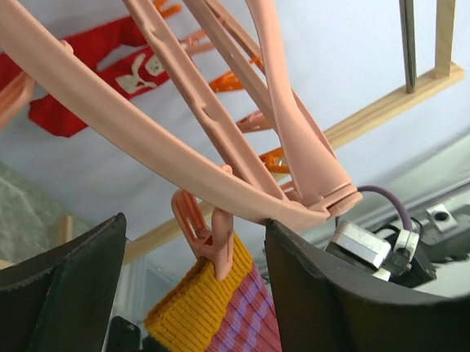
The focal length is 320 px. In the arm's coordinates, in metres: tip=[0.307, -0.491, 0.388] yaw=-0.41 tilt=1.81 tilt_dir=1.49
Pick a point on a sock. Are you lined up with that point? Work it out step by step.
Sock: pixel (219, 325)
Going straight down, the gripper lands at: (194, 224)
Offset right in the picture ≈ 0.063 m
Offset up in the picture ≈ -0.001 m
Picture right, in the arm's axes = (cos(yaw), sin(yaw)) = (cos(-0.41), sin(-0.41)) = (0.917, -0.399)
Picture up, in the arm's axes = (-sin(yaw), cos(yaw)) = (0.399, 0.917)
Move = offset right * picture right + offset up * picture up = 0.063 * (0.917, -0.399) + (-0.001) * (0.399, 0.917) = (0.057, -0.026) m
Target = tip + move = (0.307, -0.491) + (0.057, -0.026) = (0.364, -0.517) m
Distance to move = sqrt(0.057^2 + (-0.026)^2) = 0.063 m
Lined up (within 0.02 m)? 0.063 >= 0.02, so no
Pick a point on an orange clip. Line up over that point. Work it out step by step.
Orange clip: pixel (213, 245)
Going straight down, the gripper lands at: (194, 224)
Offset right in the picture ≈ 0.020 m
Offset up in the picture ≈ 0.007 m (measured parallel to the ground, though from here the point appears below the landing spot)
Picture right, in the arm's axes = (cos(yaw), sin(yaw)) = (cos(-0.41), sin(-0.41)) = (0.917, -0.399)
Picture up, in the arm's axes = (-sin(yaw), cos(yaw)) = (0.399, 0.917)
Move = offset right * picture right + offset up * picture up = 0.020 * (0.917, -0.399) + 0.007 * (0.399, 0.917) = (0.021, -0.002) m
Target = tip + move = (0.307, -0.491) + (0.021, -0.002) = (0.328, -0.493) m
Distance to move = sqrt(0.021^2 + (-0.002)^2) = 0.021 m
Already lined up (within 0.02 m)? 0.021 >= 0.02, so no
